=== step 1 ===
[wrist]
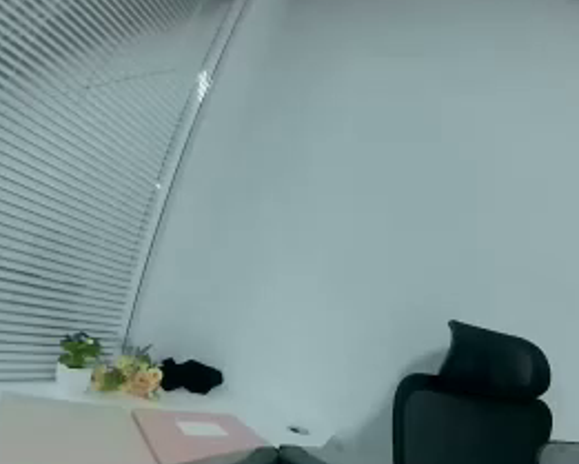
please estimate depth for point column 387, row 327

963 mm

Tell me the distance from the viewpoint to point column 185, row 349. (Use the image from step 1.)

1150 mm

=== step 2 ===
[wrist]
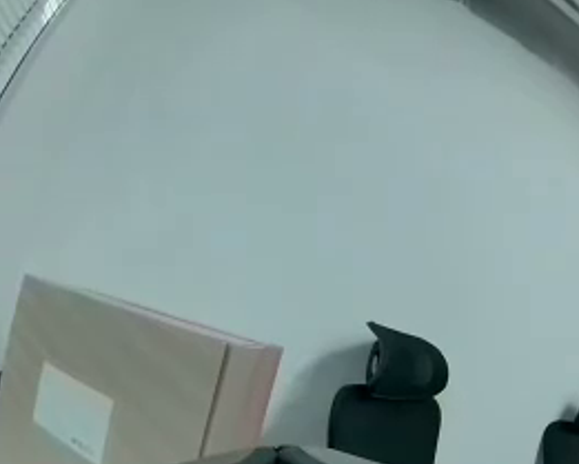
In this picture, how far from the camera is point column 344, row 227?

927 mm

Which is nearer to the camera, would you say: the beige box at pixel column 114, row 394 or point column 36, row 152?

the beige box at pixel column 114, row 394

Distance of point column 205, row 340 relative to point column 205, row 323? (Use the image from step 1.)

65 mm

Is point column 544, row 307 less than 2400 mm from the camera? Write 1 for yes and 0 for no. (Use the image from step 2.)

1

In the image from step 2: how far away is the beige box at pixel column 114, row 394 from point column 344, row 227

785 mm

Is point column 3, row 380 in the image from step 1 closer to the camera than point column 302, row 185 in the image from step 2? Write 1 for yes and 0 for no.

1

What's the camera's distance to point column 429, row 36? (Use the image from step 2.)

1229 mm

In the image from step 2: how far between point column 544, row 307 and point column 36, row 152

1660 mm

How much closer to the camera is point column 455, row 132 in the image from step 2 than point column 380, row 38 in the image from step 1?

183 mm

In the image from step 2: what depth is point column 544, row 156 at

1264 mm

